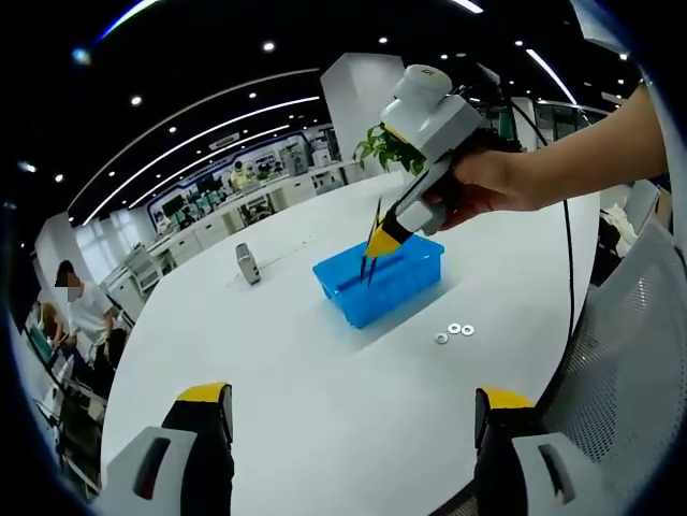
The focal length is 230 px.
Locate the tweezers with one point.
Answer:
(364, 264)

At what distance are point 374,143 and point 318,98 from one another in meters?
4.56

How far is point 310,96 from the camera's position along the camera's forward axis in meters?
3.46

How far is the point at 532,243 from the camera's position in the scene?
34.3 centimetres

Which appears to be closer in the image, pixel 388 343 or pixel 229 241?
pixel 388 343

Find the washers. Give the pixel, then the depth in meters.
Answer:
(456, 330), 0.247 meters

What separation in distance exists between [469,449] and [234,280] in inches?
22.74

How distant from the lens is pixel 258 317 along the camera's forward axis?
0.36 metres

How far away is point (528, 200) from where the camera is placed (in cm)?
14.1

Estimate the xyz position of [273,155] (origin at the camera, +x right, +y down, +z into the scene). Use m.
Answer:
(-1.830, -2.707, 4.231)

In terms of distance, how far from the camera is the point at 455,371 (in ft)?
0.67

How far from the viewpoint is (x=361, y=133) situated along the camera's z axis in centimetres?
272.4

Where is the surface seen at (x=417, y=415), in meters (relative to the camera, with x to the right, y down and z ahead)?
(0.057, 0.127, 0.177)

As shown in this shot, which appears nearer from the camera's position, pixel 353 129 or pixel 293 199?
pixel 293 199

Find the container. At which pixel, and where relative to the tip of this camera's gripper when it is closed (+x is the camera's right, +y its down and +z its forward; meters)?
(379, 282), offset (0.025, -0.053, 0.154)

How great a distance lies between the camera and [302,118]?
12.966ft

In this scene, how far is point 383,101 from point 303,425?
3.44 m

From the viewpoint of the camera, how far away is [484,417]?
72mm

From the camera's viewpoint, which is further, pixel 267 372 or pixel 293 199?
pixel 293 199

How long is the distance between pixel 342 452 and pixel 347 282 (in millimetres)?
261
